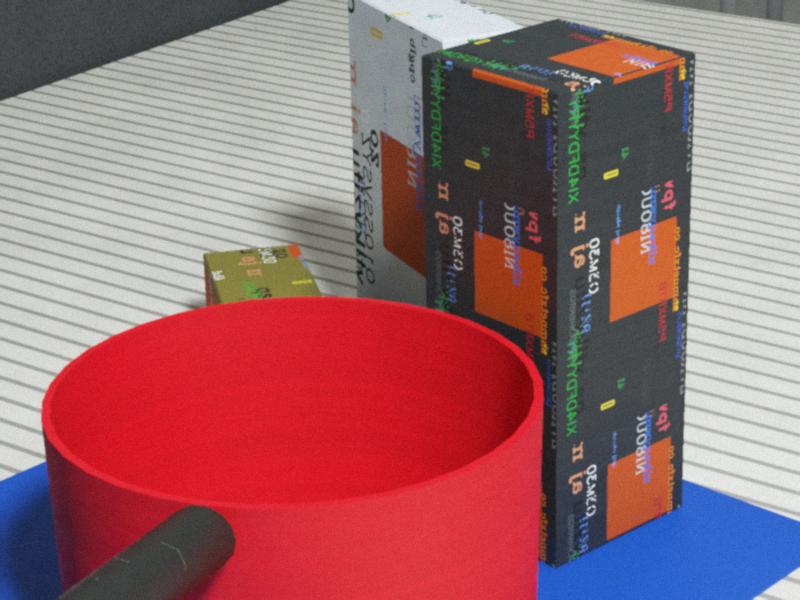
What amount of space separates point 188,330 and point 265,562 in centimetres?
15.9

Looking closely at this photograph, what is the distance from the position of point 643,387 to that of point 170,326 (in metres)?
0.179

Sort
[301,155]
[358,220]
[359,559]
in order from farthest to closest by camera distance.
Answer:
[301,155]
[358,220]
[359,559]

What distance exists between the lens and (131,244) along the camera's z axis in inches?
44.74

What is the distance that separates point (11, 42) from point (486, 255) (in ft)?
2.249

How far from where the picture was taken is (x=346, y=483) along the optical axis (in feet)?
2.725

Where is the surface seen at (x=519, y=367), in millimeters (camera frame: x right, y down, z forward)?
(42, 24, 752)

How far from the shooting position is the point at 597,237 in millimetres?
767

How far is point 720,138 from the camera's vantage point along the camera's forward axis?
1279 millimetres

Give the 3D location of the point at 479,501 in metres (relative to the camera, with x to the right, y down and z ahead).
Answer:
(0.025, 0.064, 0.680)

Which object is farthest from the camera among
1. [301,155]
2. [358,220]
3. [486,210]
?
[301,155]

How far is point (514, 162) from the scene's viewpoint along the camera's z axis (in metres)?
0.759

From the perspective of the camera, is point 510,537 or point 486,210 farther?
point 486,210

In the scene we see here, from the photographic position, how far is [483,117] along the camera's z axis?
0.765 m

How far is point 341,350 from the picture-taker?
2.660 ft

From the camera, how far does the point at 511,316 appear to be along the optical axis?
0.783 meters

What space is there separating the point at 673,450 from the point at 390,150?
0.195 m

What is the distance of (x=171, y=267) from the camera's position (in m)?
1.104

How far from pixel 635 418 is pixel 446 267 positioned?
92mm

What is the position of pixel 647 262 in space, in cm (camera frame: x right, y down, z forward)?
(9.1, -1.4, 79.0)

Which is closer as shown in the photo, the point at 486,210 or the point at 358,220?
the point at 486,210

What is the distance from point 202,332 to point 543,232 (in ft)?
0.447
